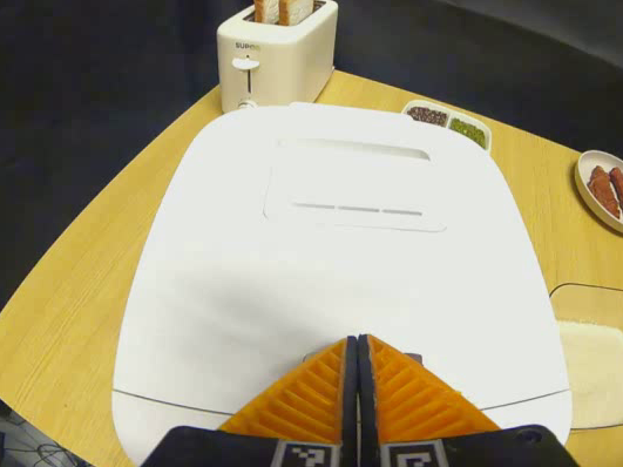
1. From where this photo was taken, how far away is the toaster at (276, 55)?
16.2 inches
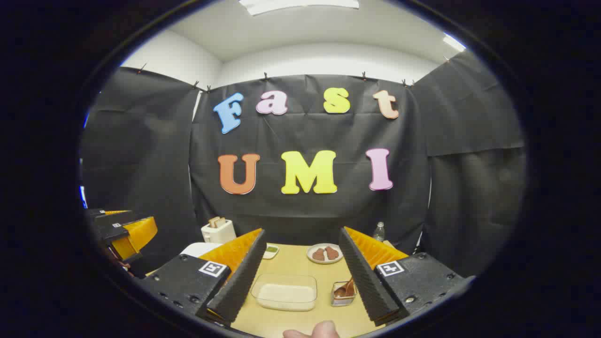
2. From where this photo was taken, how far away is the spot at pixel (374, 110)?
39.4 inches
